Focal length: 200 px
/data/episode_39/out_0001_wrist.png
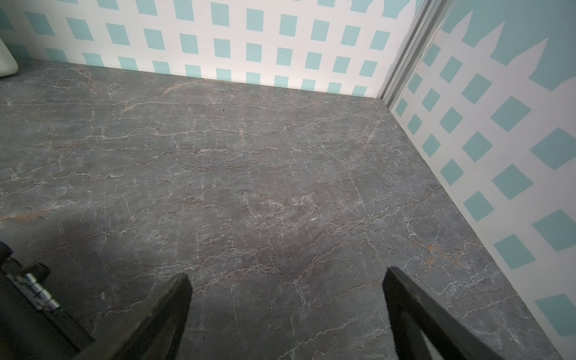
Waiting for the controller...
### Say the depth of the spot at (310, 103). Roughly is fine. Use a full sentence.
The depth at the spot at (310, 103) is 15 inches.

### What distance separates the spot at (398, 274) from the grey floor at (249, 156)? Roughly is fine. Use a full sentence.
A straight line from the spot at (398, 274) to the grey floor at (249, 156) would be 8 inches long.

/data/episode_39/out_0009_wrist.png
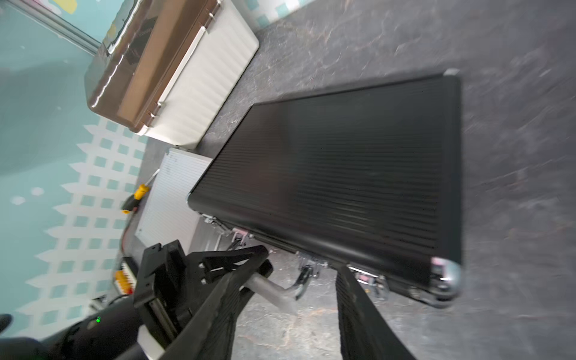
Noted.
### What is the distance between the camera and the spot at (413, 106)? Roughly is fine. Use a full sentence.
From the lens, the spot at (413, 106) is about 8 inches away.

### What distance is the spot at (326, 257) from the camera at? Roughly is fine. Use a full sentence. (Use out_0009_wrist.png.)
The z-distance from the camera to the spot at (326, 257) is 6 inches.

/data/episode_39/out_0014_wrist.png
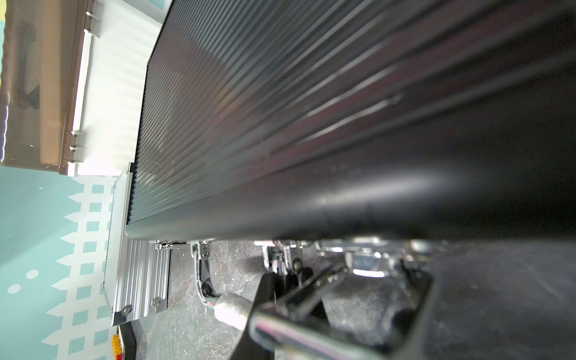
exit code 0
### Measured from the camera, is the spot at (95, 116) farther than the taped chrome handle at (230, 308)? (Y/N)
Y.

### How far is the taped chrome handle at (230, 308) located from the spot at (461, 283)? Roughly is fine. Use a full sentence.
The distance from the taped chrome handle at (230, 308) to the spot at (461, 283) is 4 inches.

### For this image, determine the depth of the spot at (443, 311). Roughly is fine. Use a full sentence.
The spot at (443, 311) is at a depth of 3 inches.

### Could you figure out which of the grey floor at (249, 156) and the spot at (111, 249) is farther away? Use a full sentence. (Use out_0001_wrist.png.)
Of the grey floor at (249, 156) and the spot at (111, 249), the more remote from the camera is the grey floor at (249, 156).

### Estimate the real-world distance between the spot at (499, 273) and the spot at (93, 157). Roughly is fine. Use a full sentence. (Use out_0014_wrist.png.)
The estimated distance from the spot at (93, 157) to the spot at (499, 273) is 22 inches.

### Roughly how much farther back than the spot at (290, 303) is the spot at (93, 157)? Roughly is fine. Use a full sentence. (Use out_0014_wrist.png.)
Along the optical axis, the spot at (93, 157) is offset behind the spot at (290, 303) by 12 inches.

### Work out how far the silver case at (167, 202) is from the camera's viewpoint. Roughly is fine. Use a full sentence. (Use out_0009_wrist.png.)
The silver case at (167, 202) is at a depth of 17 inches.

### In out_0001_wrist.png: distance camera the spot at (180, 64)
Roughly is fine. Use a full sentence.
The distance from the camera to the spot at (180, 64) is 16 inches.

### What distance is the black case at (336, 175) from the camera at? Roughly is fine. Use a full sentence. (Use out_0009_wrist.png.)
The black case at (336, 175) has a depth from the camera of 8 inches.

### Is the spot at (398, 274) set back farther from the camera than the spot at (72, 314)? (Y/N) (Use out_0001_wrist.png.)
N.

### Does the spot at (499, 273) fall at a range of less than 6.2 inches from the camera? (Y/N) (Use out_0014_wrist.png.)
Y.

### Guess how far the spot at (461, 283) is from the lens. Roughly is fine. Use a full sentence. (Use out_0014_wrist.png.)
The depth of the spot at (461, 283) is 3 inches.

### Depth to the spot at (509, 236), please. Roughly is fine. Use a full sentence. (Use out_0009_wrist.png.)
The camera is separated from the spot at (509, 236) by 8 inches.

